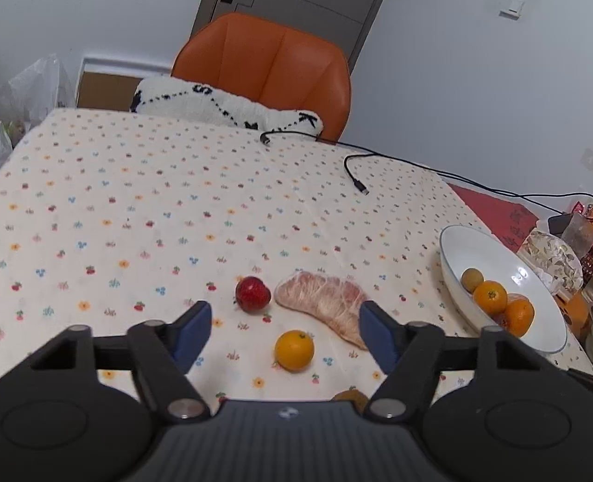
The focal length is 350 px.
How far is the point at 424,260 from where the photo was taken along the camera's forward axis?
0.383 meters

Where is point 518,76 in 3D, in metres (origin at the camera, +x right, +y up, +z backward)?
(0.751, 0.540, -0.885)

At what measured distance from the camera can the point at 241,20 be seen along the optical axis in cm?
78.6

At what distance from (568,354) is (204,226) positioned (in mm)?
481

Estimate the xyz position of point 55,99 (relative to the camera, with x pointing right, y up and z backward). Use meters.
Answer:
(-0.974, 0.562, -1.055)

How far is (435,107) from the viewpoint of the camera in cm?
122.2

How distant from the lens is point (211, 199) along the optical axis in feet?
1.067

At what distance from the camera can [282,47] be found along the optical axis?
32.72 inches

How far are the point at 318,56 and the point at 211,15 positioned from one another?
82.8 cm

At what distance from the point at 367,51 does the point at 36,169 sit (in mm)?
1734

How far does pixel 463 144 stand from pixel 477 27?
48.2 centimetres

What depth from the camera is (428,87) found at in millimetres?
1251

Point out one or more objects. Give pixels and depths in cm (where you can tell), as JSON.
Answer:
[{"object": "red strawberry", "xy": [252, 294], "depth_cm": 22.7}, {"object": "orange chair", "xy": [265, 69], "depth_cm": 84.8}, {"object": "white bowl", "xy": [453, 259]}]

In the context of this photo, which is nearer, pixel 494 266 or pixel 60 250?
pixel 60 250

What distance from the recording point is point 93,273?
8.12 inches

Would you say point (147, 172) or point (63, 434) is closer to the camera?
point (63, 434)

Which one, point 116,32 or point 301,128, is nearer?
point 301,128

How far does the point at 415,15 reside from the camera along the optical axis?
1.271 meters
